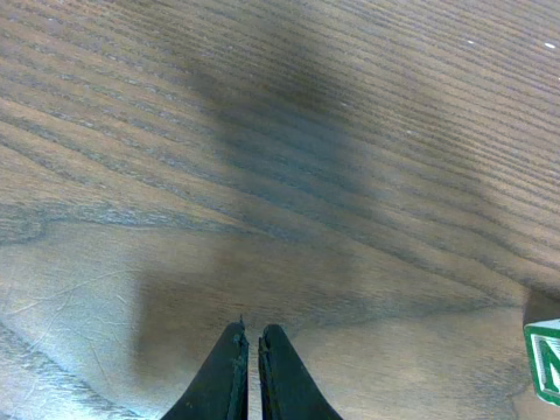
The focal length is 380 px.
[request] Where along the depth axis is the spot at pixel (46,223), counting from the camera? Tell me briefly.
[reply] 12.6 centimeters or so.
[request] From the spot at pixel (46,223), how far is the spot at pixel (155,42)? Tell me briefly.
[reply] About 8.0 centimeters, straight-line.
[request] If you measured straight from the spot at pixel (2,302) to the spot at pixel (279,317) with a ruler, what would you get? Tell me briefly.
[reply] approx 9.5 centimeters
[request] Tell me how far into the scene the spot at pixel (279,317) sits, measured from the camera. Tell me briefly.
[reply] It's roughly 14.0 centimeters from the lens.
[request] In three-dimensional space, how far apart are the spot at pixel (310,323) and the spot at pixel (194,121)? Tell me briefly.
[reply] ~8.8 centimeters
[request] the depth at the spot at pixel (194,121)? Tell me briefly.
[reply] The spot at pixel (194,121) sits about 14.4 centimeters away.
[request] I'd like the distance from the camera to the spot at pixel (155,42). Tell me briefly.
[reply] 14.5 centimeters or so.
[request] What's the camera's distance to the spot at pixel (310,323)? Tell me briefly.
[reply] That's 14.3 centimeters.
